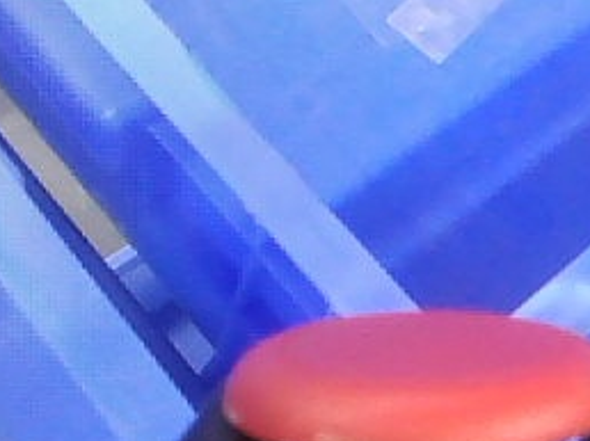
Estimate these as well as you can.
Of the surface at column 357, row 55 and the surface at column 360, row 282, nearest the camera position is the surface at column 360, row 282.
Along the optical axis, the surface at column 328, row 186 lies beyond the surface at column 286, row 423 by 0.361m.
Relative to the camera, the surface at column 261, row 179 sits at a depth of 0.258m.
